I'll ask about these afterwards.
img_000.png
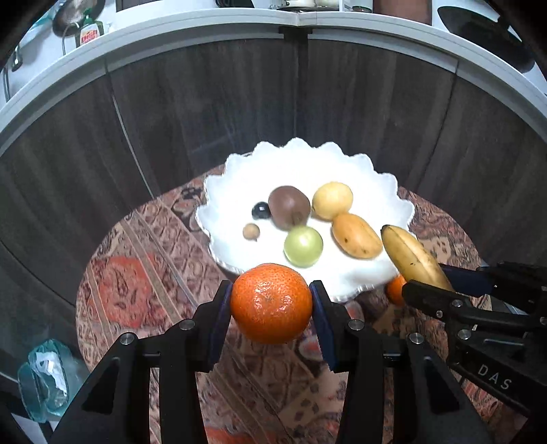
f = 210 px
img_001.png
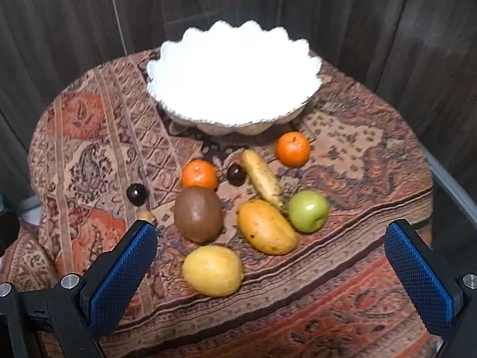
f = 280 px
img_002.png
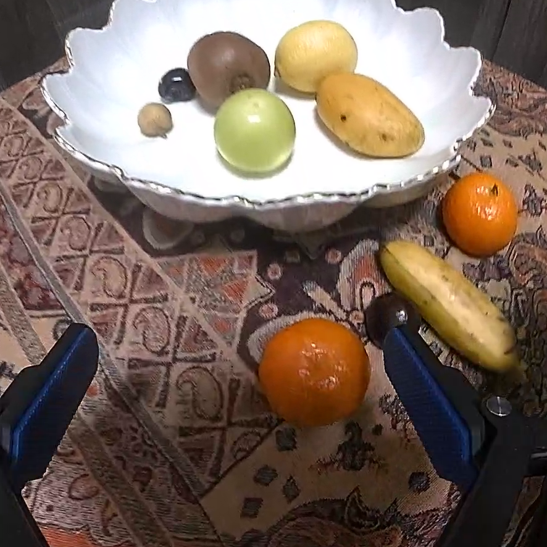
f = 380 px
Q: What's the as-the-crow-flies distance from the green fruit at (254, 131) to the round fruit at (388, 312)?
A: Just about 0.116 metres.
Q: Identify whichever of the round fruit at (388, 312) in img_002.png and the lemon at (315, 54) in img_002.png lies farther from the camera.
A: The lemon is further away.
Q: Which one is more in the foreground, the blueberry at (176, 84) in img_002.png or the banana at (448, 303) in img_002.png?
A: The banana, it seems.
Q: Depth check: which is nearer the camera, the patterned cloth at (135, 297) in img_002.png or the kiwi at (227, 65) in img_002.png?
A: Closer: the patterned cloth
